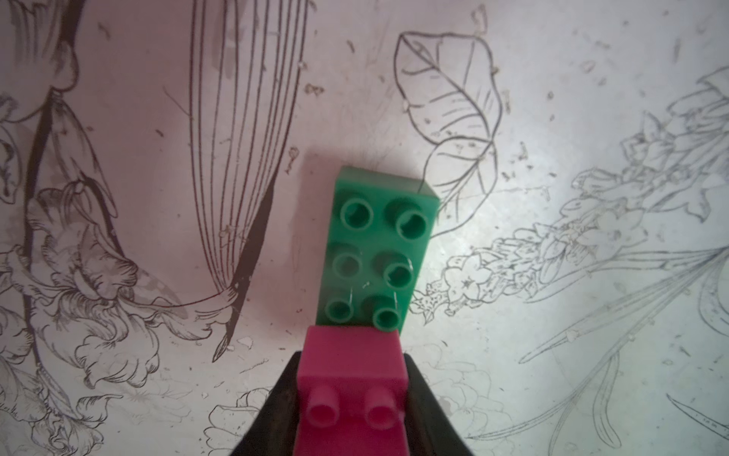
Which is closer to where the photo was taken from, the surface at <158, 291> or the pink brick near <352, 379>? The pink brick near <352, 379>, by the look of it.
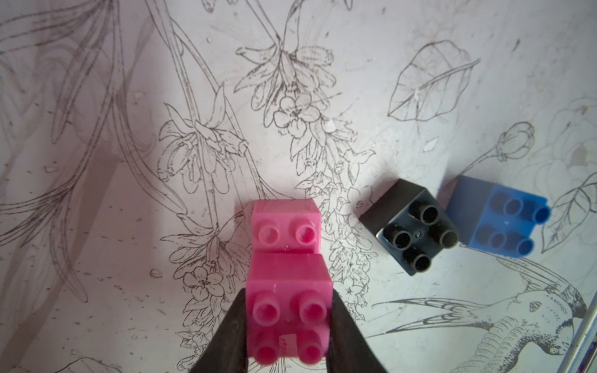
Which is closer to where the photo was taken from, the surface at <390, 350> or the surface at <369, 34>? The surface at <369, 34>, by the look of it.
